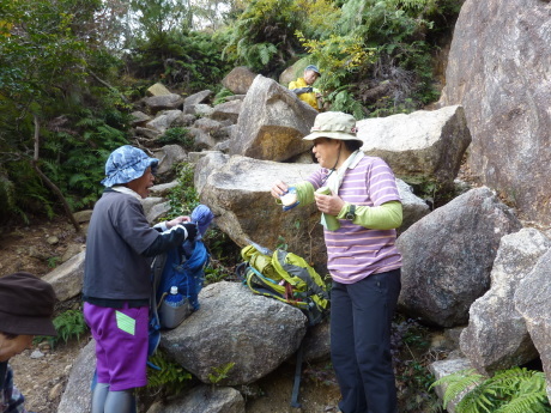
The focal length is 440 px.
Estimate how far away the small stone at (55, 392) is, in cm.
473.4
